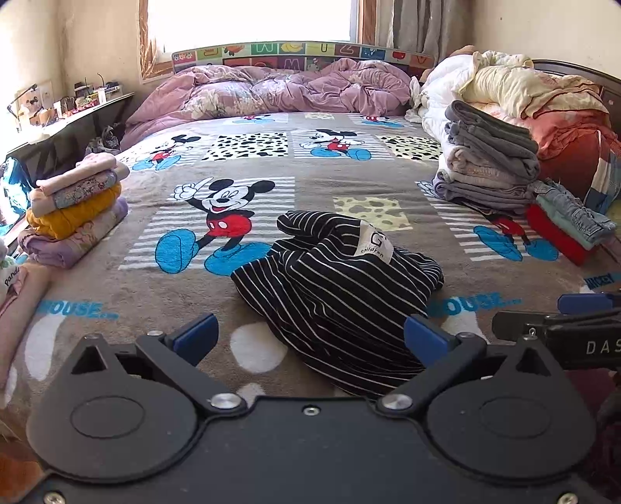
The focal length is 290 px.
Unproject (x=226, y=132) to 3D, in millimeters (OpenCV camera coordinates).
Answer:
(-343, -467, 1055)

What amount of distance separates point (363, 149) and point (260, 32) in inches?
51.74

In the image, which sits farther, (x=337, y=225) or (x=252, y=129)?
(x=252, y=129)

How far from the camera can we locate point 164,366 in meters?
0.070

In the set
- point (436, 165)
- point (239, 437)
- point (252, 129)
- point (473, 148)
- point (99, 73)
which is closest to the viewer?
point (239, 437)

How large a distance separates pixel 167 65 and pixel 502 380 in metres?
2.107

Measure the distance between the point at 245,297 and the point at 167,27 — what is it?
6.531 feet

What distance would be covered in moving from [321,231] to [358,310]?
4.73 inches

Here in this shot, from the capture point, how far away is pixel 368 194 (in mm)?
625

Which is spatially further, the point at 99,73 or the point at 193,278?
the point at 99,73

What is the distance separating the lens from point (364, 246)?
30.2cm

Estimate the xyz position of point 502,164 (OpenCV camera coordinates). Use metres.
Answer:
(0.441, -0.197, 0.547)

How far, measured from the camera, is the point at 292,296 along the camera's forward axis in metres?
0.320

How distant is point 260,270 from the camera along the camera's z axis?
0.360 m

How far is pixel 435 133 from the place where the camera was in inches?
41.32

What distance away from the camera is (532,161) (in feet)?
1.659

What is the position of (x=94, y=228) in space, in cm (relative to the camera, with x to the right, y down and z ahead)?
(-42.9, -4.0, 44.9)

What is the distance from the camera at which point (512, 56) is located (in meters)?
0.747

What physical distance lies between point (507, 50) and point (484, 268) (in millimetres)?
1677

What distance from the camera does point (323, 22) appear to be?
57.83 inches

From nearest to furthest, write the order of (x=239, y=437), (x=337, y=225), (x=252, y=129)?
1. (x=239, y=437)
2. (x=337, y=225)
3. (x=252, y=129)

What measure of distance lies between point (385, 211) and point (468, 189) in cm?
23.2

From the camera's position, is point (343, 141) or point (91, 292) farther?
point (343, 141)
